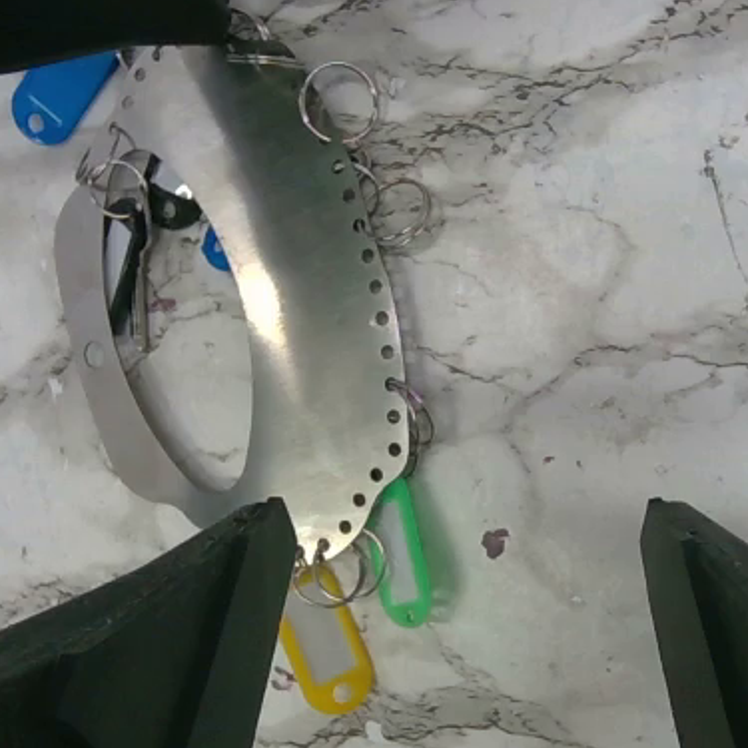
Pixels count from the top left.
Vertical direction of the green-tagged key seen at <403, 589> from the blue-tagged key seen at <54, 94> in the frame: down
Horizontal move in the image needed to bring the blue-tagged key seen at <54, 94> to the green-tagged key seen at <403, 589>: right.
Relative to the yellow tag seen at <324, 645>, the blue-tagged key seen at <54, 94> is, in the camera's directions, 9.3 cm to the left, 18.2 cm up and 0.8 cm forward.
